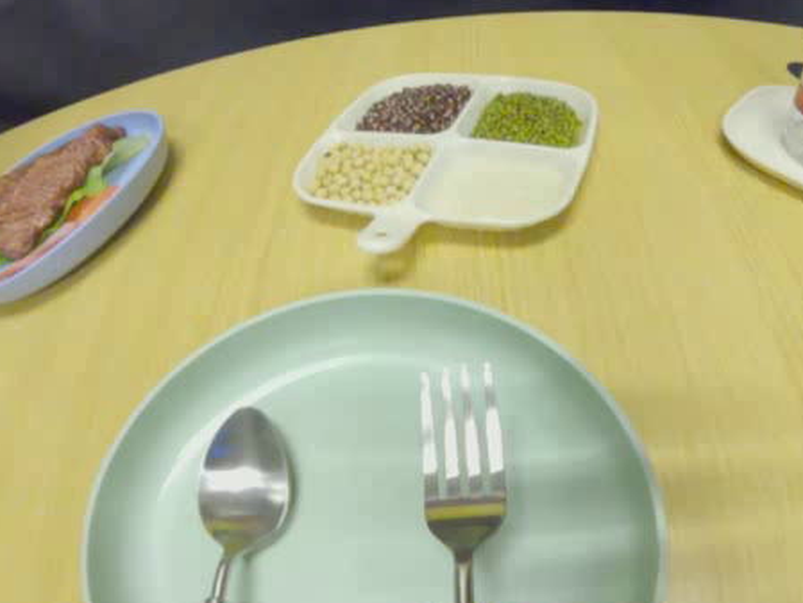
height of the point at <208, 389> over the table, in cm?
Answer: It's 1.6 cm up.
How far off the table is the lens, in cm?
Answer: It's 19.1 cm up.
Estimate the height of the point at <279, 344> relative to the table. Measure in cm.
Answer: It's 1.7 cm up.
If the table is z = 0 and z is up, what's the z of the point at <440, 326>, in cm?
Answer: It's 1.8 cm up.
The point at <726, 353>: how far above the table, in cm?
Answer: It's 0.0 cm up.
